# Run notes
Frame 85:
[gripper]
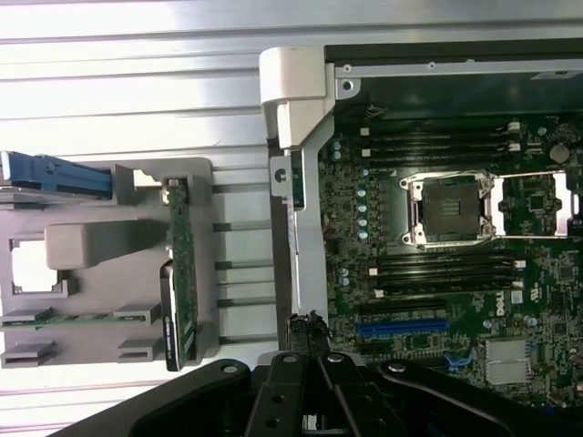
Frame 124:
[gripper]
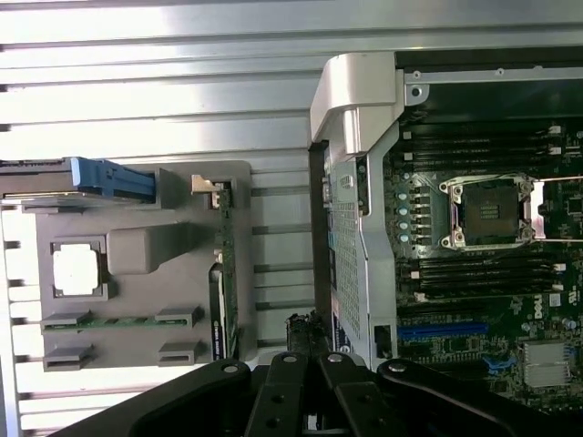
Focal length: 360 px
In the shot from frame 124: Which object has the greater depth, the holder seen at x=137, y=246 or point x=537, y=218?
point x=537, y=218
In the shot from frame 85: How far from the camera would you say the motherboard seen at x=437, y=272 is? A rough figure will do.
36 cm
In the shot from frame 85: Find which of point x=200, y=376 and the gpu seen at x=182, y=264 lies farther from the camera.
the gpu seen at x=182, y=264
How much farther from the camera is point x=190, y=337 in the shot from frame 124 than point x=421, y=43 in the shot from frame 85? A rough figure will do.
16 cm
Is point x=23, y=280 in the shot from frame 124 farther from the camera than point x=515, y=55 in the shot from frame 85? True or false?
true
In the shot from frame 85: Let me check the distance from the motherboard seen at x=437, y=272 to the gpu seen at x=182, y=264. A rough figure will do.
25 cm
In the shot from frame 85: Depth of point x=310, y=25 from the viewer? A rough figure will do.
37 cm
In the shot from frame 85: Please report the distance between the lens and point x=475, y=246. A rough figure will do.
36 cm
